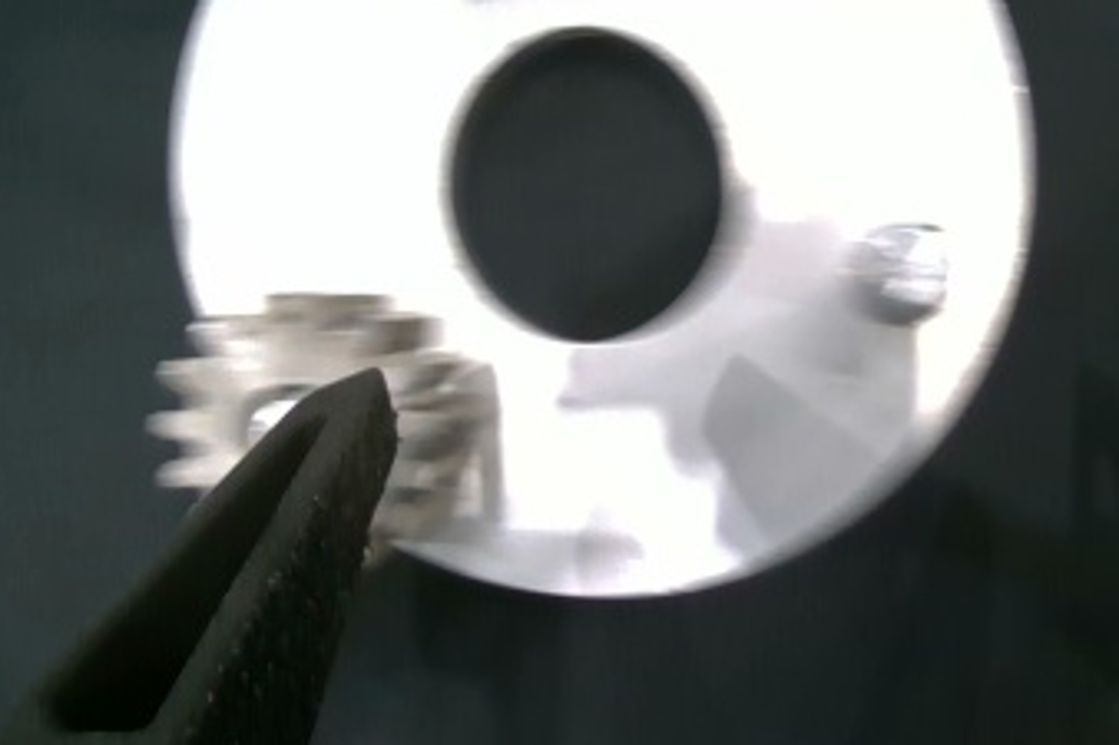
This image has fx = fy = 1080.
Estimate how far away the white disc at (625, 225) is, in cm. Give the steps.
Actual span ≈ 14.1 cm
Opposite edges: (180, 225), (1027, 225)
Apparent span = 1027 - 180 = 847 px
Distance = focal length × actual span / apparent span = 1080 × 14.1 / 847 = 18.0 cm
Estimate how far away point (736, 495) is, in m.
0.180
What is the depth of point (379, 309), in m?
0.172
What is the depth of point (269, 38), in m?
0.177
